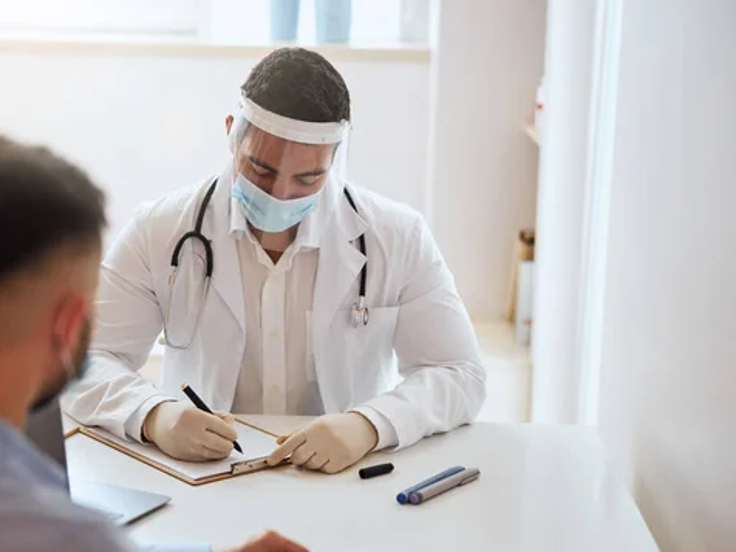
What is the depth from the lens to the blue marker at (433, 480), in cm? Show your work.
Edge pixels: (398, 503), (460, 465)
Real span across the view ≈ 10.4 cm
Span in pixels = sqrt((460 - 398)^2 + (503 - 465)^2) = 73 px
Focal length ≈ 1180 px
Depth = focal length * real span / span in pixels = 1180 * 10.4 / 73 = 168.1 cm
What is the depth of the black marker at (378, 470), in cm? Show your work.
Edge pixels: (358, 475), (393, 466)
Real span across the view ≈ 5.4 cm
Span in pixels = sqrt((393 - 358)^2 + (475 - 466)^2) = 36 px
Depth = focal length * real span / span in pixels = 1180 * 5.4 / 36 = 177.0 cm
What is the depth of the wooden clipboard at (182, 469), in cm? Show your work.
Edge pixels: (89, 437), (273, 434)
Real span across the view ≈ 27.4 cm
Span in pixels = sqrt((273 - 89)^2 + (437 - 434)^2) = 184 px
Depth = focal length * real span / span in pixels = 1180 * 27.4 / 184 = 175.7 cm
